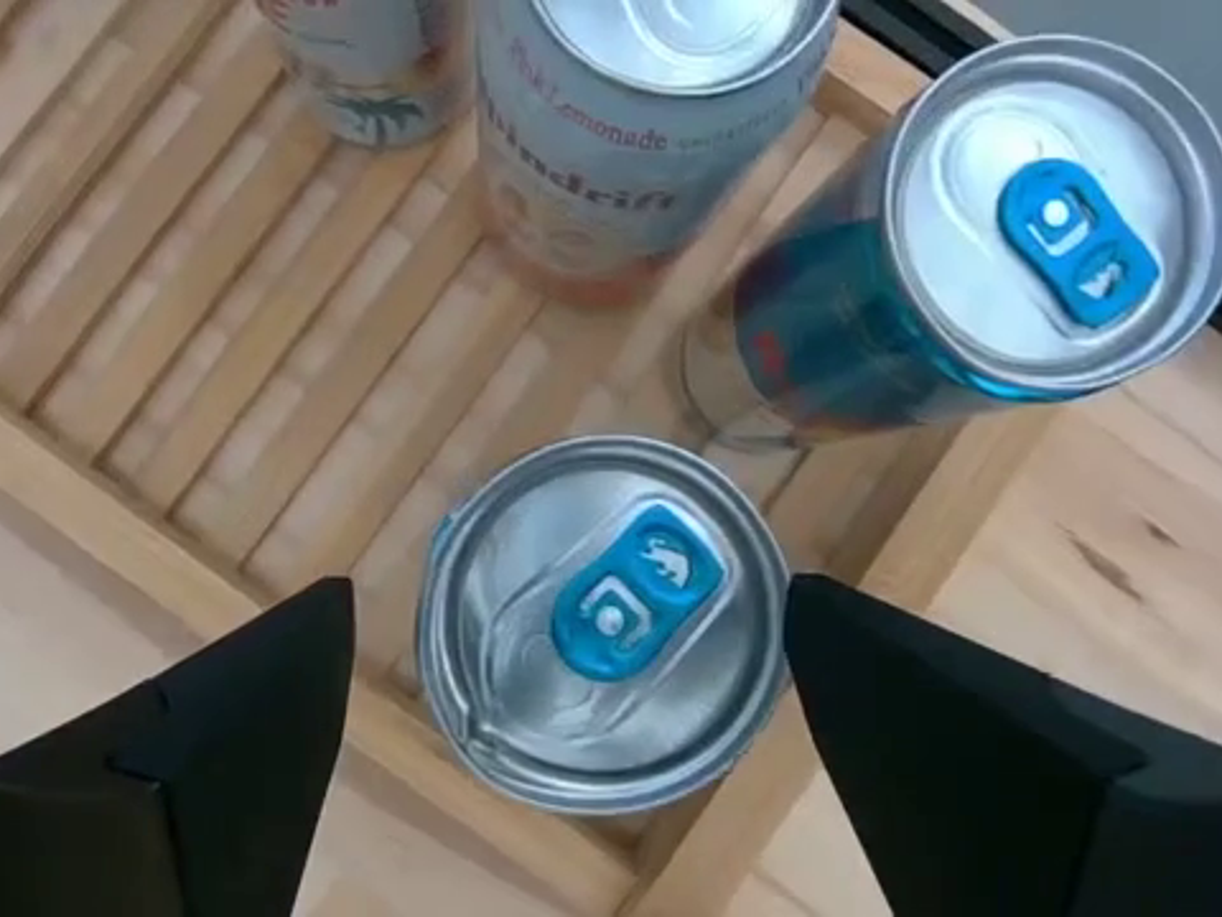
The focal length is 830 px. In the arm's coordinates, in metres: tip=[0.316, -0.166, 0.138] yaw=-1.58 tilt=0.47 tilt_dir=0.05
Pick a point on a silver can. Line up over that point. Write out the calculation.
Silver can: at (609, 625)
Going straight down, the gripper lands at: (581, 605)
Gap right in the image ≈ 0.003 m
Gap up in the image ≈ -0.002 m
Image right, in the arm's axes = (cos(yaw), sin(yaw)) = (cos(-1.58), sin(-1.58)) = (-0.009, -1.000)
Image up, in the arm's axes = (-sin(yaw), cos(yaw)) = (1.000, -0.009)
Move = gap right × image right + gap up × image up = 0.003 × (-0.009, -1.000) + (-0.002) × (1.000, -0.009) = (-0.002, -0.003) m
New position = tip + move = (0.316, -0.166) + (-0.002, -0.003) = (0.314, -0.169) m
Length of the move = √((-0.002)² + (-0.003)²) = 0.004 m
Already lined up (within 0.02 m)? 0.004 < 0.02, so yes
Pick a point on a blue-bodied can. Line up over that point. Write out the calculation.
Blue-bodied can: at (1019, 215)
Going straight down, the gripper lands at: (581, 605)
Gap right in the image ≈ 0.063 m
Gap up in the image ≈ 0.056 m
Image right, in the arm's axes = (cos(yaw), sin(yaw)) = (cos(-1.58), sin(-1.58)) = (-0.009, -1.000)
Image up, in the arm's axes = (-sin(yaw), cos(yaw)) = (1.000, -0.009)
Move = gap right × image right + gap up × image up = 0.063 × (-0.009, -1.000) + 0.056 × (1.000, -0.009) = (0.055, -0.064) m
New position = tip + move = (0.316, -0.166) + (0.055, -0.064) = (0.371, -0.230) m
Length of the move = √(0.055² + (-0.064)²) = 0.084 m
Already lined up (within 0.02 m)? 0.084 ≥ 0.02, so no
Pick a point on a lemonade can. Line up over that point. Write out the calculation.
Lemonade can: at (650, 105)
Going straight down, the gripper lands at: (581, 605)
Gap right in the image ≈ 0.013 m
Gap up in the image ≈ 0.080 m
Image right, in the arm's axes = (cos(yaw), sin(yaw)) = (cos(-1.58), sin(-1.58)) = (-0.009, -1.000)
Image up, in the arm's axes = (-sin(yaw), cos(yaw)) = (1.000, -0.009)
Move = gap right × image right + gap up × image up = 0.013 × (-0.009, -1.000) + 0.080 × (1.000, -0.009) = (0.080, -0.014) m
New position = tip + move = (0.316, -0.166) + (0.080, -0.014) = (0.396, -0.180) m
Length of the move = √(0.080² + (-0.014)²) = 0.081 m
Already lined up (within 0.02 m)? 0.081 ≥ 0.02, so no
